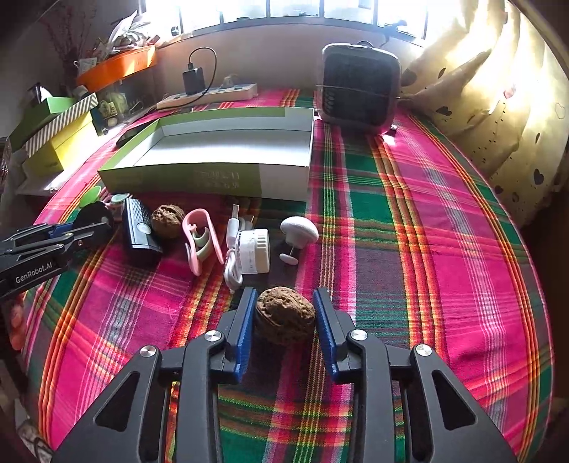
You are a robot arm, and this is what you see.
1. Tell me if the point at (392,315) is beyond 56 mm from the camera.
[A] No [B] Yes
B
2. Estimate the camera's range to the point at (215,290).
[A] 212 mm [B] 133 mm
B
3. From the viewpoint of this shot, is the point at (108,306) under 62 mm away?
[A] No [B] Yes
A
